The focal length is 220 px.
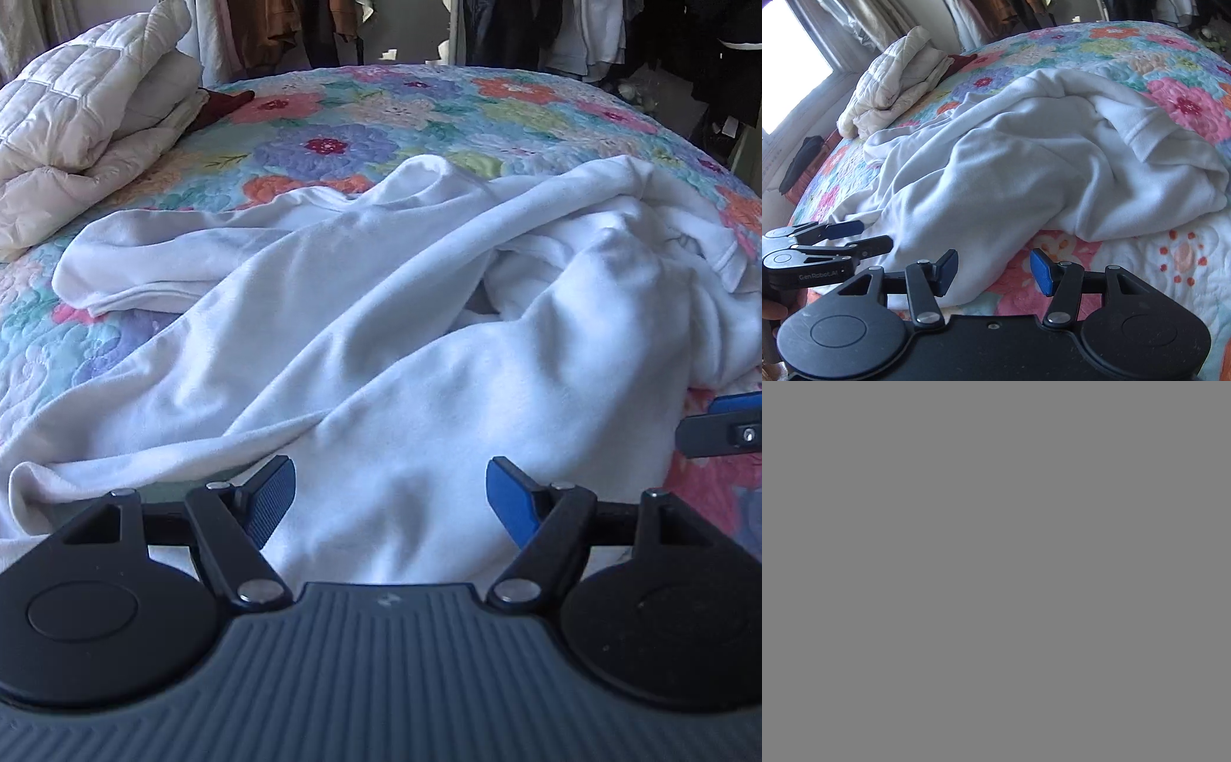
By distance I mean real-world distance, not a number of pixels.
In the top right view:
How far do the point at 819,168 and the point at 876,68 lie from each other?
22.26 inches

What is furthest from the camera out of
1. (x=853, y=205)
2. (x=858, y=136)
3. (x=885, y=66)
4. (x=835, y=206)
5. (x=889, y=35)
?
(x=889, y=35)

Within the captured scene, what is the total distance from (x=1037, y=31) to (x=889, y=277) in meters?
0.904

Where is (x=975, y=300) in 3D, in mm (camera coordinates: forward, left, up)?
(167, 17, -91)

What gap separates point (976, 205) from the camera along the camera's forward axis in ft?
0.538

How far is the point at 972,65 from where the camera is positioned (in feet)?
1.954

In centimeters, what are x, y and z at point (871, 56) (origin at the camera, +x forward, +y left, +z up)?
(124.3, 93.2, 103.5)

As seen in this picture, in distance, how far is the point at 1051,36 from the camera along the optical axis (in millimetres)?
576

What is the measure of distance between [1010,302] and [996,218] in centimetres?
6.7

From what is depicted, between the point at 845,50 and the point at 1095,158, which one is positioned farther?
the point at 845,50

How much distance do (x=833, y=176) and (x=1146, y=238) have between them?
0.740 metres

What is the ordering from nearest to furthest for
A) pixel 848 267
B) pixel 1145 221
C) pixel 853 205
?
1. pixel 848 267
2. pixel 1145 221
3. pixel 853 205

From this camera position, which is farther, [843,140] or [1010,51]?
[843,140]

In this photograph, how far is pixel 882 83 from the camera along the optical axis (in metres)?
0.483

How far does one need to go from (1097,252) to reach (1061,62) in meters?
0.408

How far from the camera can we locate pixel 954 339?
0.152ft

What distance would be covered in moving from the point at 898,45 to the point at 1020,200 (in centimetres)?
63.0

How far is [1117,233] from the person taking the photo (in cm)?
14.5

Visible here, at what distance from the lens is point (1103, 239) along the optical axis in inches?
5.91

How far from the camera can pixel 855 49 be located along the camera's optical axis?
112.9 cm

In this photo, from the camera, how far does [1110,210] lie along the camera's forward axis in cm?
15.2

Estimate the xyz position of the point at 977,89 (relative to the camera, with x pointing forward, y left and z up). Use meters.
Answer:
(0.451, 0.040, 0.224)

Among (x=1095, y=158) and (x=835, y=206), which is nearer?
(x=1095, y=158)
